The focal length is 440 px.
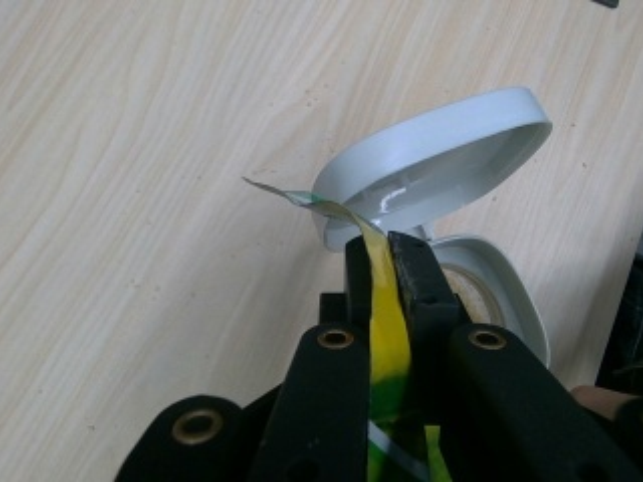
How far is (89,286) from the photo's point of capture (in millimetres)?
273

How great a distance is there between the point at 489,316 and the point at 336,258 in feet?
0.356

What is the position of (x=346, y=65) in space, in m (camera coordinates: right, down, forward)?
(0.018, -0.124, 0.306)

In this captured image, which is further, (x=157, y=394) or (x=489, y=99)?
(x=157, y=394)

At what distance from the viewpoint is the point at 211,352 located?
0.267m

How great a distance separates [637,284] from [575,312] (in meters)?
0.136

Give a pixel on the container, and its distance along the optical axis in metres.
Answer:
[511, 302], 0.185 metres

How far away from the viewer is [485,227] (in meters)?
0.287

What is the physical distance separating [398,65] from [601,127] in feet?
0.507

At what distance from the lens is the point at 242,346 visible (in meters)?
0.268

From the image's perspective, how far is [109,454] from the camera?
0.255m

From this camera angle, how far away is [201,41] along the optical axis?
12.07 inches

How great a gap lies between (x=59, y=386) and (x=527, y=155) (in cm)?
27.7

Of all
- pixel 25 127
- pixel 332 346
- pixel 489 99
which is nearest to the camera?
pixel 332 346

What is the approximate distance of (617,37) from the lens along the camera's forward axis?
12.53 inches

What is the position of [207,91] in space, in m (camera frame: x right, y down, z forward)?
(-0.077, -0.102, 0.299)

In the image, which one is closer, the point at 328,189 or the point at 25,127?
the point at 328,189

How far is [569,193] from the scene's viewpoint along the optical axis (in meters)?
0.294
